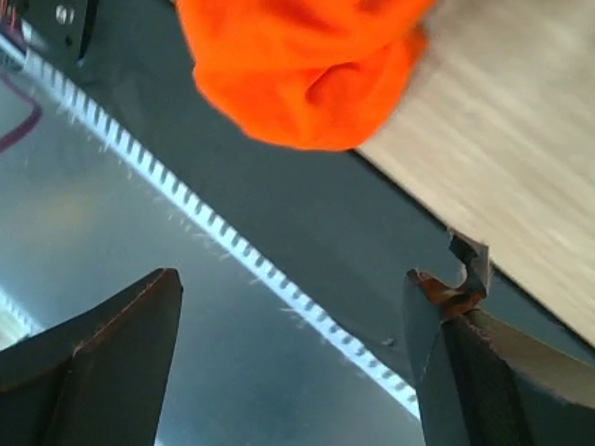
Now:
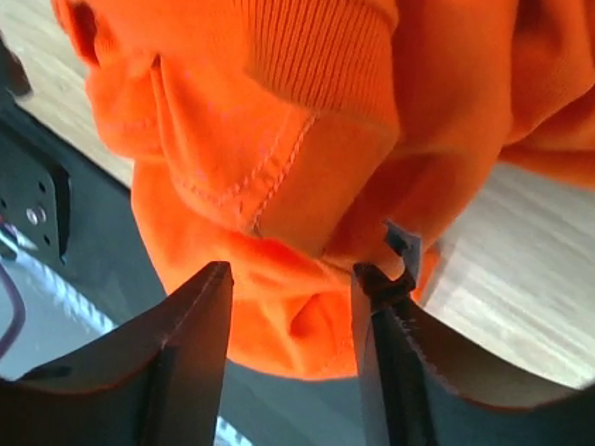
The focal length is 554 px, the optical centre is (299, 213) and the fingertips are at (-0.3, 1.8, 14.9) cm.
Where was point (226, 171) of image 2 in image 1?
out of view
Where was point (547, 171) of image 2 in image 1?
out of view
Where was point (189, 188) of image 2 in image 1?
out of view
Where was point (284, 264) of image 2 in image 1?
[318, 32]
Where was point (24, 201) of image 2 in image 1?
out of view
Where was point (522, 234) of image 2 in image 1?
[487, 21]
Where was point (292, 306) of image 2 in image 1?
[312, 76]
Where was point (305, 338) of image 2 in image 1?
[317, 106]
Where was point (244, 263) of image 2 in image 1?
[283, 29]
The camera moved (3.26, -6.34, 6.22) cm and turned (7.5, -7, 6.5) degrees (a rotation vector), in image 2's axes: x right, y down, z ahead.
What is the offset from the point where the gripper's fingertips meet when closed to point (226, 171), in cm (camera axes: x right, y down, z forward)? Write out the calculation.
In image 1: out of view, so can't triangulate
Estimated depth: about 13.6 cm
Right of the camera = (x - centre x) * depth / focal length = (226 - 299) * 13.6 / 554 = -1.8 cm
Down from the camera = (y - centre y) * depth / focal length = (171 - 213) * 13.6 / 554 = -1.0 cm
From the fingertips = (right, down, depth) - fingertips = (-1.8, -1.0, 13.6) - (-0.3, 1.8, 14.9) = (-1.5, -2.8, -1.3) cm
Between the fingers? no
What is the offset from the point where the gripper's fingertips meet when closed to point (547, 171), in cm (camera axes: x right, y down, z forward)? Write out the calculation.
In image 1: out of view, so can't triangulate
Estimated depth: about 13.4 cm
Right of the camera = (x - centre x) * depth / focal length = (547 - 299) * 13.4 / 554 = 6.0 cm
Down from the camera = (y - centre y) * depth / focal length = (171 - 213) * 13.4 / 554 = -1.0 cm
From the fingertips = (right, down, depth) - fingertips = (6.0, -1.0, 13.4) - (-0.3, 1.8, 14.9) = (6.3, -2.8, -1.5) cm
Between the fingers? no
